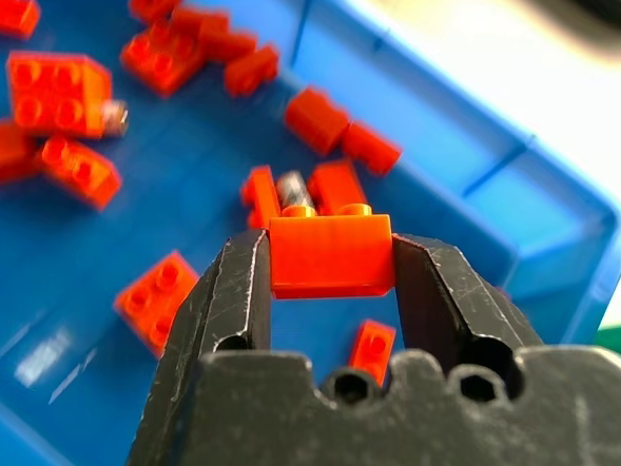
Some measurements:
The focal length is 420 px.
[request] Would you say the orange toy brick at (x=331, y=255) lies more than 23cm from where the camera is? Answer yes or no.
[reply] No
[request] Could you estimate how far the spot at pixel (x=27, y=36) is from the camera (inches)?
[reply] 7.6in
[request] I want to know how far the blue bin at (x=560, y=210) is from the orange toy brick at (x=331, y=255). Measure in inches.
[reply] 5.5in
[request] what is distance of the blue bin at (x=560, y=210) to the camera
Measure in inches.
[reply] 7.6in
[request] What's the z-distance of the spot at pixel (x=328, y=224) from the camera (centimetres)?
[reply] 10.9cm
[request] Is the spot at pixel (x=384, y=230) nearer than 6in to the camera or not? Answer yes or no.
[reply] Yes
